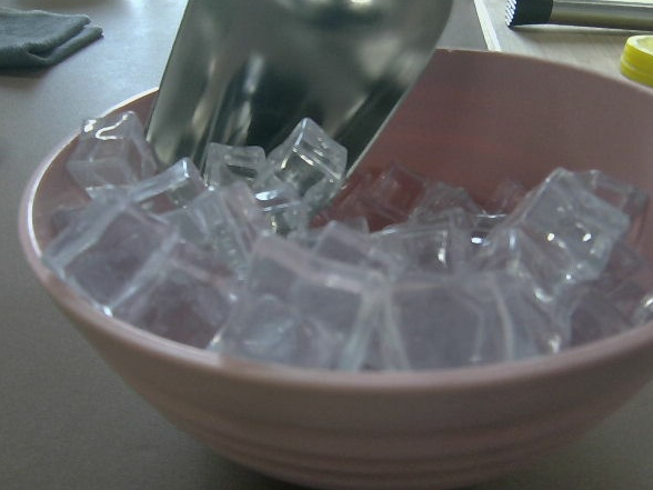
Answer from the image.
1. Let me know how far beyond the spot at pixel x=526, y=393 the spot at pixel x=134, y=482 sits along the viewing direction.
7.5 centimetres.
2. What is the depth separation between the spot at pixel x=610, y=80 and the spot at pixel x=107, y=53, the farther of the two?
28.8 centimetres.
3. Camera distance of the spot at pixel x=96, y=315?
11.0 centimetres.
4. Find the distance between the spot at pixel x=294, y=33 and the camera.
20.2 centimetres.
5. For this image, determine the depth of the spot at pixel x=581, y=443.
18.6 centimetres.
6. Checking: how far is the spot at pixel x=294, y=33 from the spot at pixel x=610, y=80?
11.8 centimetres.
